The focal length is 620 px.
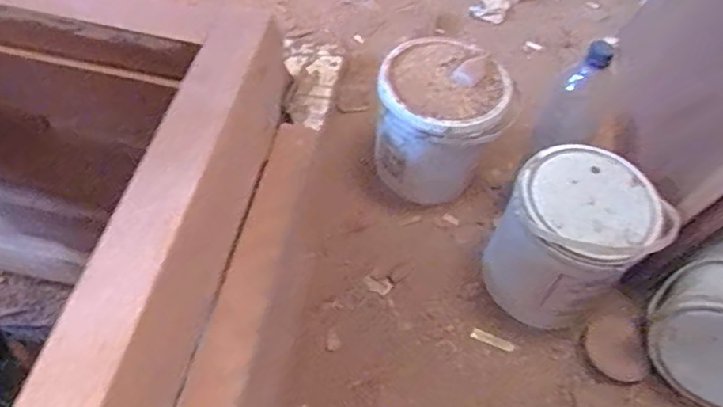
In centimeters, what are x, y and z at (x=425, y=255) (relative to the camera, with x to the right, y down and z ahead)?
(9.9, 8.0, 95.4)

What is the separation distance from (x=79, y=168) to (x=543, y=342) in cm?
65.1

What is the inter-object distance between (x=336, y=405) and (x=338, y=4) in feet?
3.025

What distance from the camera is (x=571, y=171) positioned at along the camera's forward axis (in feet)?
2.679

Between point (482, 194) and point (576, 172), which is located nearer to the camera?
point (576, 172)

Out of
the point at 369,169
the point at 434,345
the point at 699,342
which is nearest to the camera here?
the point at 699,342

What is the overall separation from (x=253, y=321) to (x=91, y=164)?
0.265 m

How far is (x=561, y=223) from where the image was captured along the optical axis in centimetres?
77.3

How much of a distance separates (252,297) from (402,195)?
619 millimetres

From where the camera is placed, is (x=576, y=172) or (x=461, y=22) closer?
(x=576, y=172)

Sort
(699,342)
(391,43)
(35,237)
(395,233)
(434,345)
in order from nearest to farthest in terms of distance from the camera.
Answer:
(35,237)
(699,342)
(434,345)
(395,233)
(391,43)

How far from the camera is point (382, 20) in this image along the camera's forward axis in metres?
1.292

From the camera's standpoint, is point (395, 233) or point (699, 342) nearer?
point (699, 342)

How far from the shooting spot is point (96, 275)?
30.9cm

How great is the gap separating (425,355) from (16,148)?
1.871ft

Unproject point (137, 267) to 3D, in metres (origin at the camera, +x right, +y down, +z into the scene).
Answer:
(-0.114, 0.032, 0.313)

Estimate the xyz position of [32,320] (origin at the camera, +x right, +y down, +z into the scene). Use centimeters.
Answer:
(-45.1, 16.0, 84.3)

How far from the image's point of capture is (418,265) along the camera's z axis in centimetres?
94.3

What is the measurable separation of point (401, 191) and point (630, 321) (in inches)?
15.63

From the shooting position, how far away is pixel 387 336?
2.880ft

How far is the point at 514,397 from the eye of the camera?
2.755ft

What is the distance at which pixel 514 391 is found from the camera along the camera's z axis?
0.844m

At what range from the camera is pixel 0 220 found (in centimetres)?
68.8
